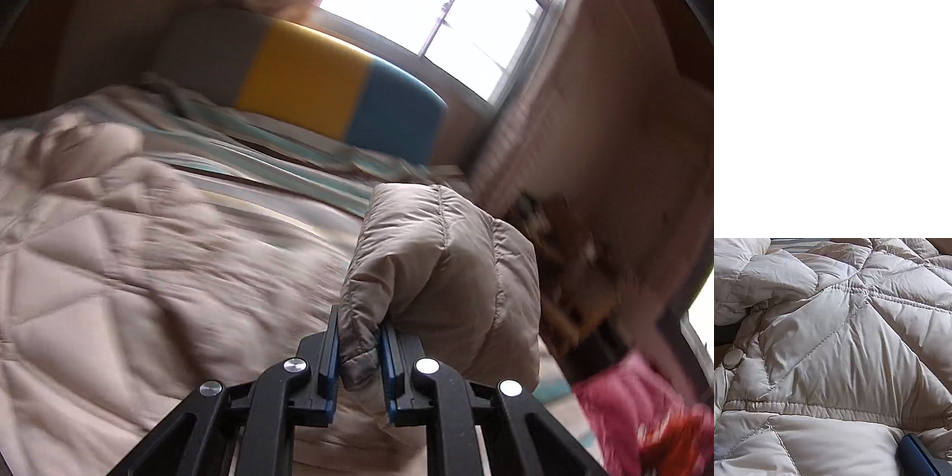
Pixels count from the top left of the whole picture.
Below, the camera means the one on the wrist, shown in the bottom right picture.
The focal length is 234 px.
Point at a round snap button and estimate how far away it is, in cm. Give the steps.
Pixel: (733, 359)
Edges: (726, 368), (739, 349)
Span in pixels = sqrt((739 - 726)^2 + (368 - 349)^2) = 23 px
Physical span: about 1.3 cm
Depth = focal length * physical span / span in pixels = 234 * 1.3 / 23 = 13.2 cm
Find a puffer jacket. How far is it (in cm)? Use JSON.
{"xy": [879, 355], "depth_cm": 10.8}
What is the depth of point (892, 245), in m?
0.201
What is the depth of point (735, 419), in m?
0.109
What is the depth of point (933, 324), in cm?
12.0
